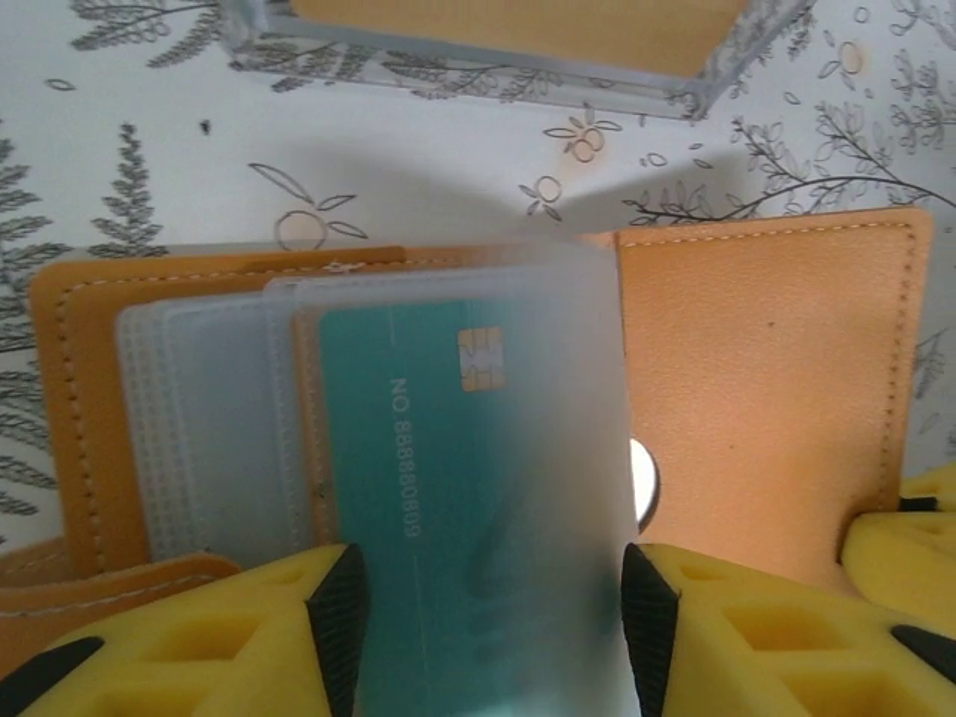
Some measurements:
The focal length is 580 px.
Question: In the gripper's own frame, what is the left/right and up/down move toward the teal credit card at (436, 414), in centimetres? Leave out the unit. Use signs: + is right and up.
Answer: [-0.9, 2.6]

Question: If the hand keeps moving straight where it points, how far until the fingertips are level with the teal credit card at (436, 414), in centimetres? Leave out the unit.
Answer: 0.7

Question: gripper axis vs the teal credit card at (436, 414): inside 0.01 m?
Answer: No

